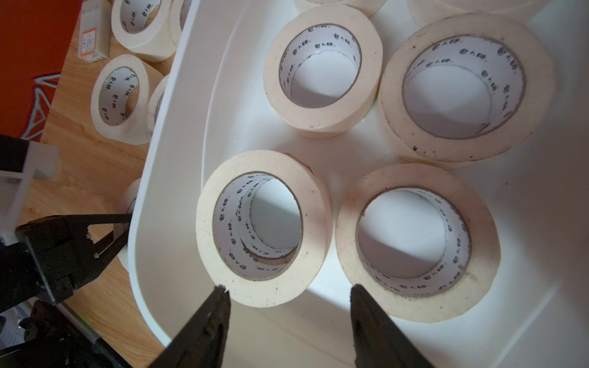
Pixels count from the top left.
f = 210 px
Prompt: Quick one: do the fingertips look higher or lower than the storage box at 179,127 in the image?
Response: The fingertips are lower in the image.

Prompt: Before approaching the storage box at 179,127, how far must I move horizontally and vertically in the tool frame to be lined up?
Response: You'd move 110 millimetres left and 40 millimetres up.

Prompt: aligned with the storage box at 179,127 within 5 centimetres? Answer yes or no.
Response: no

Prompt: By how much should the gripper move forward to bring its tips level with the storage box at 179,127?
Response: It's 142 millimetres.

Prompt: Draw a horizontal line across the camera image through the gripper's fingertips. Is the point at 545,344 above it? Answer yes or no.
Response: No.

